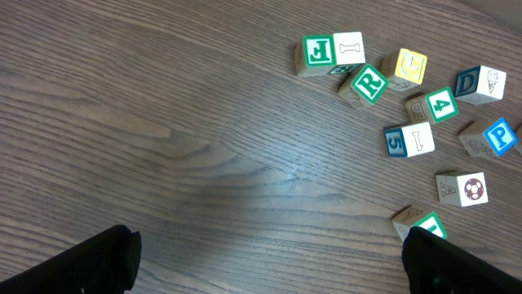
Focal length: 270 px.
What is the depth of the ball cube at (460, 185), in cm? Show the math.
Actual span ≈ 3.3 cm
Opposite edges: (459, 172), (464, 205)
Apparent span = √((464 - 459)² + (205 - 172)²) = 33 px
Depth = focal length · actual span / apparent span = 270 · 3.3 / 33 = 27.0 cm
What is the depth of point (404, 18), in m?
0.292
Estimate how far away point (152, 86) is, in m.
0.254
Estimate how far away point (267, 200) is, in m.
0.263
